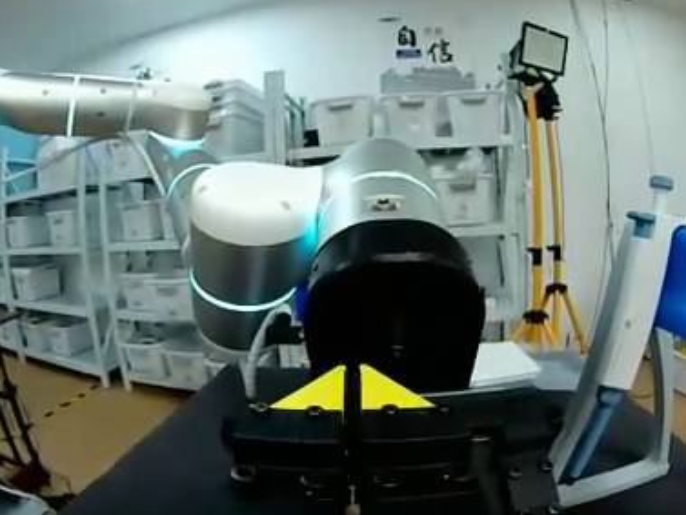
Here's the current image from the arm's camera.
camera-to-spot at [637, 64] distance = 1.9 meters
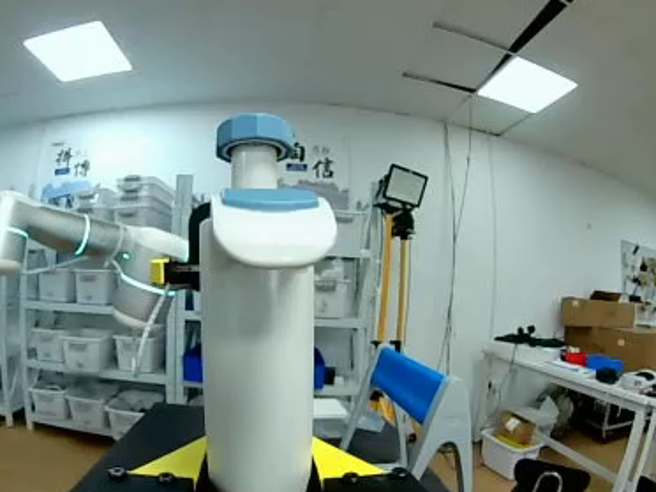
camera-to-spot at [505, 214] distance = 3.1 meters
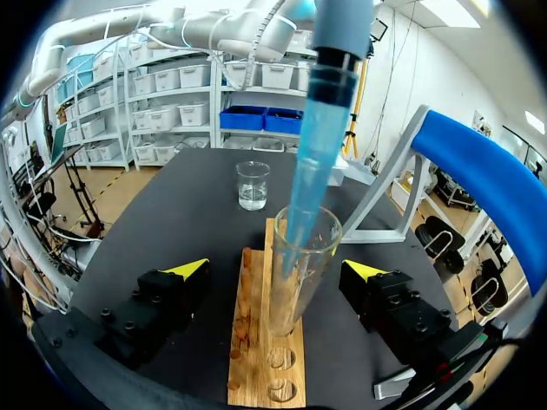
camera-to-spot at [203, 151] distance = 0.6 meters
